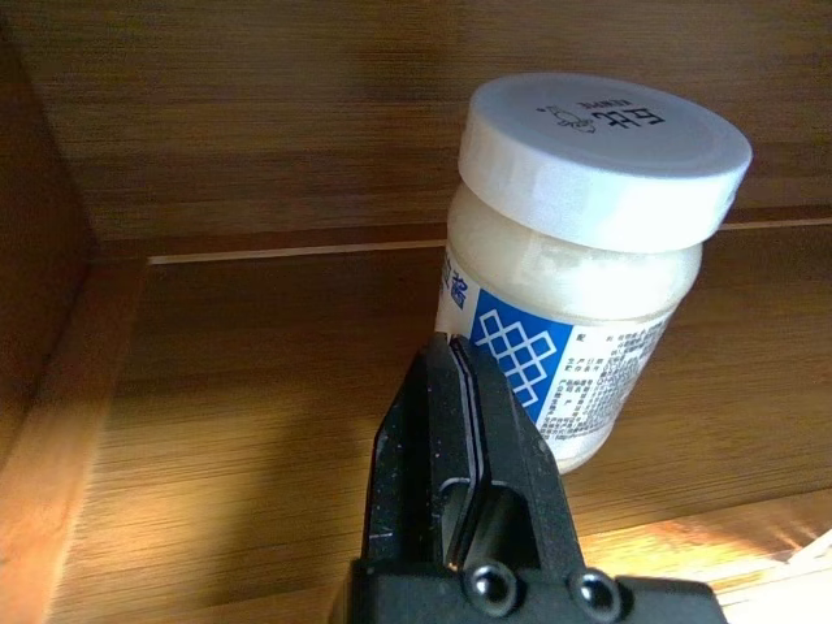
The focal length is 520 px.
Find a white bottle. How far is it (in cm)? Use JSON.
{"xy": [599, 181], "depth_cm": 9.0}
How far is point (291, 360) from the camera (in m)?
0.186
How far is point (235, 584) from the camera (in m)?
0.126
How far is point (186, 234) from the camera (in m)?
0.236
